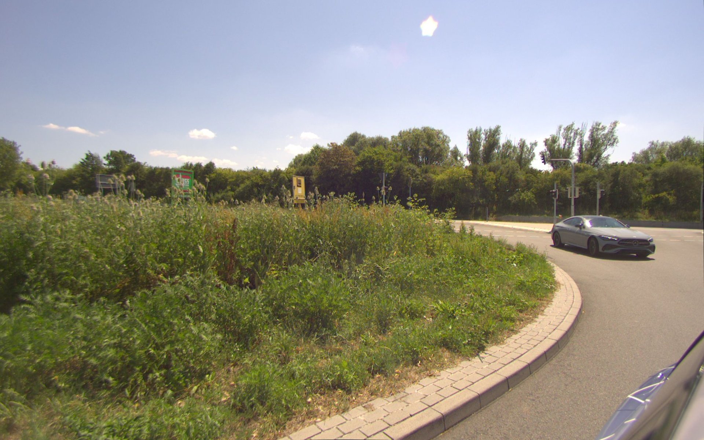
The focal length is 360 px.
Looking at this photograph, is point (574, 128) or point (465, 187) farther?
point (574, 128)

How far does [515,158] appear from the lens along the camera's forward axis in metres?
59.0

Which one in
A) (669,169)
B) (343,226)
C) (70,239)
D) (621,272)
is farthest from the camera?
(669,169)

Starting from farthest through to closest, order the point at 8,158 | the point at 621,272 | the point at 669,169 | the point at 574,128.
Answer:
the point at 574,128 → the point at 669,169 → the point at 8,158 → the point at 621,272

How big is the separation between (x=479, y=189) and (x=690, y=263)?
4189 centimetres

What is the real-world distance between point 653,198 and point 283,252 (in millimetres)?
57300

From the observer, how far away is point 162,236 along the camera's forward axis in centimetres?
475

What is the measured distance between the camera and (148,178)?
6780 cm

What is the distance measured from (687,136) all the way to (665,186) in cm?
1733

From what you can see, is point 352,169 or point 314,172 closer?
point 352,169

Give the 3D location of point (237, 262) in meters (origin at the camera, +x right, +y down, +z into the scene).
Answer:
(-1.62, 0.67, 5.39)

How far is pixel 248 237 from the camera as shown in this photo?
19.6ft

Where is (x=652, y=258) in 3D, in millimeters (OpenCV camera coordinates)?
(10255, 1387, 12247)

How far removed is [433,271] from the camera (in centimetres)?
692

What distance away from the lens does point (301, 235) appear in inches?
243

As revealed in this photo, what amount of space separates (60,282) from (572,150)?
6564 centimetres

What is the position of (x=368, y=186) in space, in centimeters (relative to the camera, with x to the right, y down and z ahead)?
(311, -417, 5410)

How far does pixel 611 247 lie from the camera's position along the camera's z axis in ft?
42.0

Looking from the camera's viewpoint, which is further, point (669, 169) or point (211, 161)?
point (211, 161)

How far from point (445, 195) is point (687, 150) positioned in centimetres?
4073

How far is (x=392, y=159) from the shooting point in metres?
58.7

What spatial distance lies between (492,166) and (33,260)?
5653 cm

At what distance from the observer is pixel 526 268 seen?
936cm
